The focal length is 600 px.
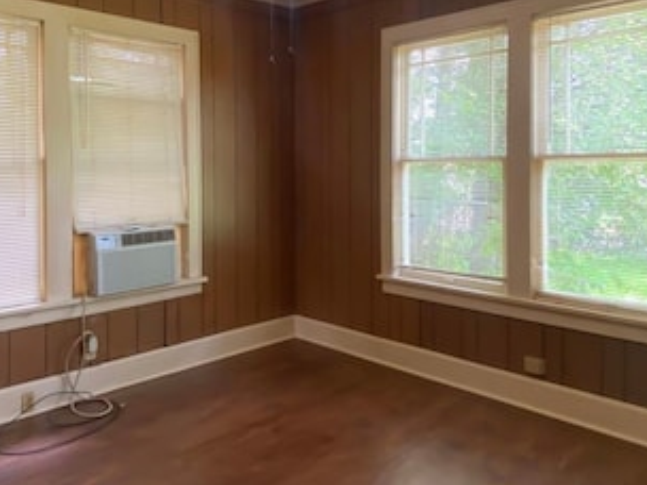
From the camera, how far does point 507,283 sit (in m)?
3.57

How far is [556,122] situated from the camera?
330 centimetres

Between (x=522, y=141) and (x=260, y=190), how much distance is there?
202 centimetres

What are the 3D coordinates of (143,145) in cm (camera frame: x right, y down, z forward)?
(-119, -64, 383)

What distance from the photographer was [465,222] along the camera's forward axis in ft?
12.5

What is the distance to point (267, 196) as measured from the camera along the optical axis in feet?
15.3

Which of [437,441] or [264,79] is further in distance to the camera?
[264,79]

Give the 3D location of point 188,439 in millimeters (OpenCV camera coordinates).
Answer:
(-706, 1010, 3098)

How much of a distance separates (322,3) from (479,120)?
1661 mm

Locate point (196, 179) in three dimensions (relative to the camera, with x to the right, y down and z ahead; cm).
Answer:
(-90, -45, 414)

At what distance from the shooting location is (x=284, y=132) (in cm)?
473

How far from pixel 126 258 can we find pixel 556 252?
2.54 metres

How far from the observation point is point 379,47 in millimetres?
4111

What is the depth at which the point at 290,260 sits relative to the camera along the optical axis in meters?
4.86

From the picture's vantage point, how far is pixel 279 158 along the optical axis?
4710 mm

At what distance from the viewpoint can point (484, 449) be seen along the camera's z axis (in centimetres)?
304

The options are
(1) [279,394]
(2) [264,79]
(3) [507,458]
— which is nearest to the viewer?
(3) [507,458]

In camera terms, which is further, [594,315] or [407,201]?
[407,201]

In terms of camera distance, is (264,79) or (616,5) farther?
(264,79)

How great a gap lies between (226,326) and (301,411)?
1.18m

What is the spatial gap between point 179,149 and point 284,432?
2011 mm

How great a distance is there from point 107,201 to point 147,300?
0.72 m

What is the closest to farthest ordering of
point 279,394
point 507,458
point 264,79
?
point 507,458
point 279,394
point 264,79
